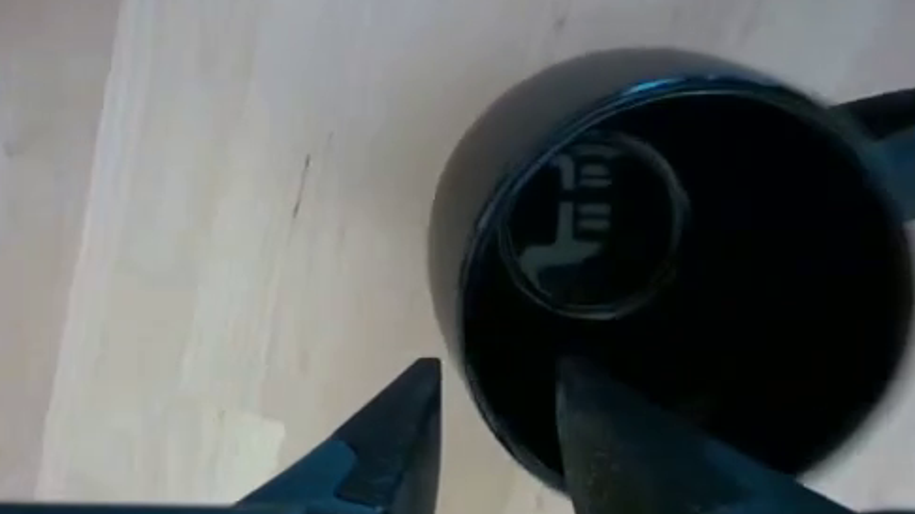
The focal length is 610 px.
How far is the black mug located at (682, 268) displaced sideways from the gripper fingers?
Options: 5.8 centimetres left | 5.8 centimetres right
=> 5.8 centimetres right
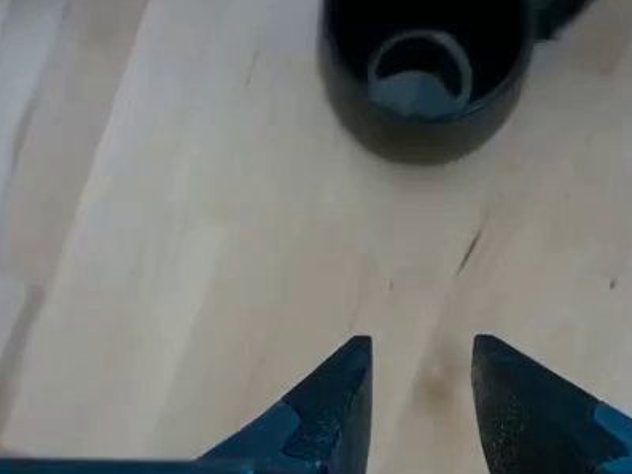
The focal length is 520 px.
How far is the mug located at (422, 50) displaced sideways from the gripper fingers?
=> 1.9 centimetres right
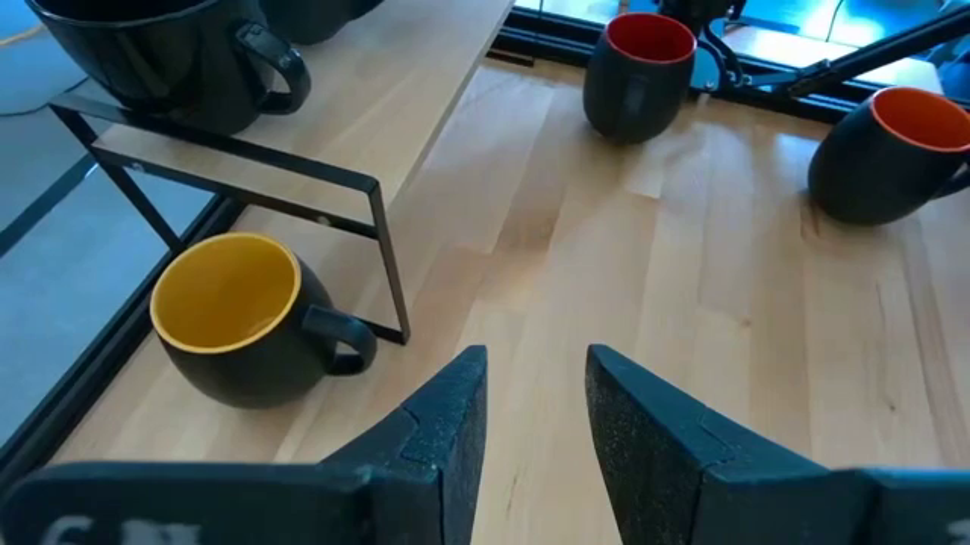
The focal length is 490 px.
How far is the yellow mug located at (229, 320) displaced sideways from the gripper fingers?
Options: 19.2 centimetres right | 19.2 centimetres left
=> 19.2 centimetres left
